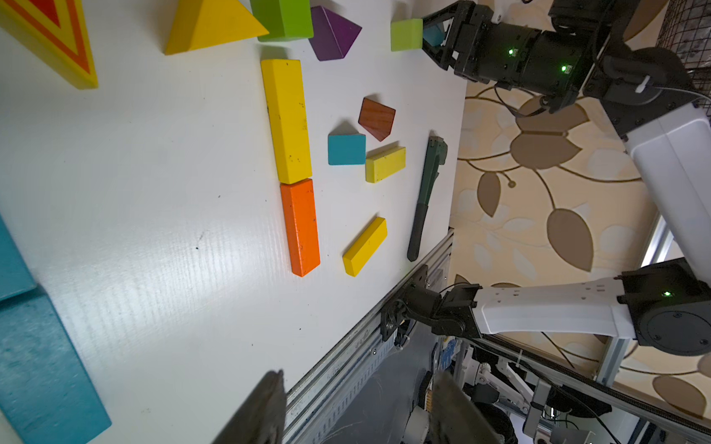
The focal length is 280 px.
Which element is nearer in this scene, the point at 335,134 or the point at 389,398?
the point at 335,134

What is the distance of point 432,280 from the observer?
0.713 meters

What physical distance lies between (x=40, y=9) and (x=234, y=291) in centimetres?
18.3

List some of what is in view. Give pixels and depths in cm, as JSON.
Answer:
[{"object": "striped triangle", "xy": [43, 20], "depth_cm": 11.1}]

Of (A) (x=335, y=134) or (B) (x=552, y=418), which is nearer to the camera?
(A) (x=335, y=134)

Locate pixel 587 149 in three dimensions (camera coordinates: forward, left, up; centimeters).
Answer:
(59.7, -49.7, 14.6)

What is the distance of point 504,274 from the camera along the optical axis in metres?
0.760

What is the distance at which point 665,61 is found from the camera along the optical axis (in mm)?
252

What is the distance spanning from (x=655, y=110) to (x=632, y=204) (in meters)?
0.431

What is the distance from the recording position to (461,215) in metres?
0.787

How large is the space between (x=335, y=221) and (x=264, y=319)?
0.415ft

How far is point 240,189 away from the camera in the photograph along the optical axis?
224 mm

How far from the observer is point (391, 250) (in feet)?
1.574

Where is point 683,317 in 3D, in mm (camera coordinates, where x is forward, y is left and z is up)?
(287, -342, -94)

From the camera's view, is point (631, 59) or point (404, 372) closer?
point (631, 59)

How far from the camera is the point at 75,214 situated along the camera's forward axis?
0.149 meters

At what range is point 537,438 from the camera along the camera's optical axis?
2.578 feet

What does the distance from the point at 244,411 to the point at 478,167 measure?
0.765 m
